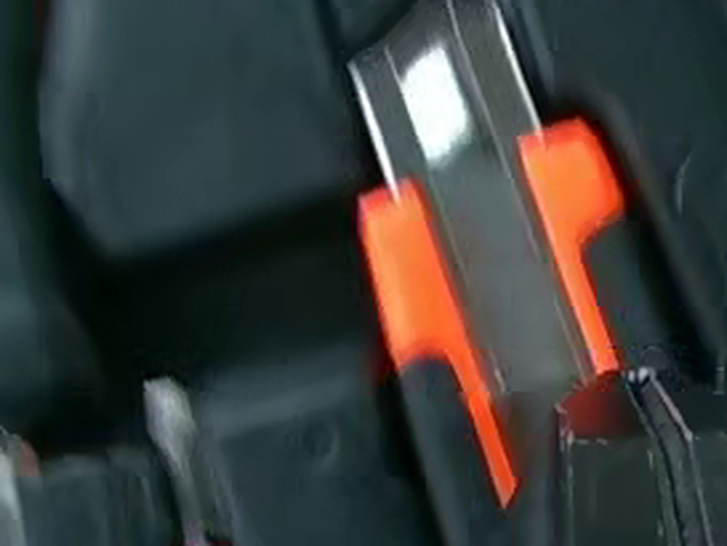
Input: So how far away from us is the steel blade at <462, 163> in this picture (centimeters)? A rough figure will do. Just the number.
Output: 12
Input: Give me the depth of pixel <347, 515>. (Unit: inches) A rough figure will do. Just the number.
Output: 4
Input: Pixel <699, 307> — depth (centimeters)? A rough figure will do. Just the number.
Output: 11
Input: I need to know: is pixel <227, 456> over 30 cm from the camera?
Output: no
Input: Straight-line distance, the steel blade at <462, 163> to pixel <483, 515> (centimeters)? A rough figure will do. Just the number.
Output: 4
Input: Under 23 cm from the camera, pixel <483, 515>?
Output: yes
